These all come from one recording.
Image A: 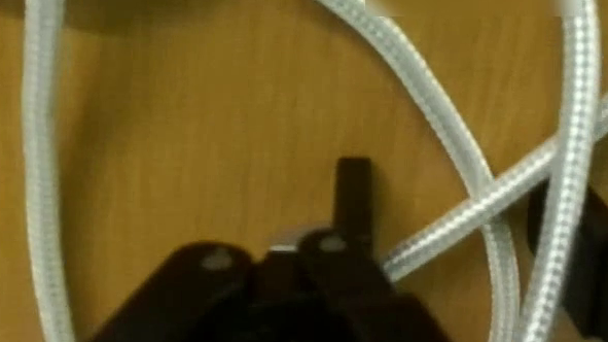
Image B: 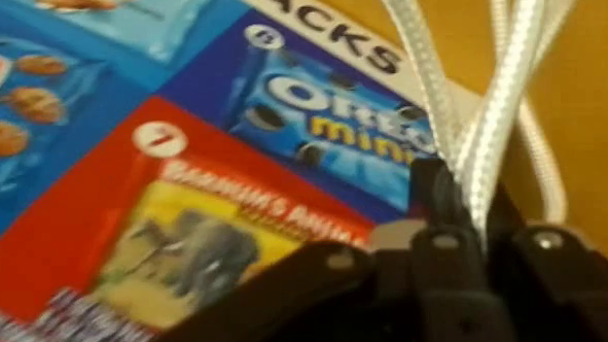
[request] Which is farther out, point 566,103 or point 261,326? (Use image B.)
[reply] point 566,103
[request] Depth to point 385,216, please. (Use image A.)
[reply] around 0.175 metres
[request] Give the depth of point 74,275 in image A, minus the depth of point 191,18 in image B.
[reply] -0.104 metres
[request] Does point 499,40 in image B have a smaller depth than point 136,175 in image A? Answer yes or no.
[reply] no
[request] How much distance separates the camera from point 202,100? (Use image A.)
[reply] around 0.163 metres
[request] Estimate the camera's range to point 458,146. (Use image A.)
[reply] around 0.164 metres
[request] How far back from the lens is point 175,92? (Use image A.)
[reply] around 0.163 metres
